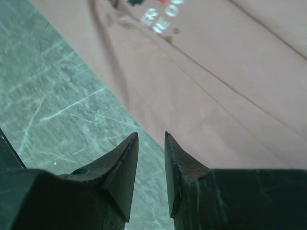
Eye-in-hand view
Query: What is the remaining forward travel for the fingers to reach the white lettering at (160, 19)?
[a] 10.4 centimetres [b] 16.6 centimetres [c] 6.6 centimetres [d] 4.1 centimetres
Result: [b]
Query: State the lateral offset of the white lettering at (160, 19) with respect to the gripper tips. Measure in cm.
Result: 0.9 centimetres right.
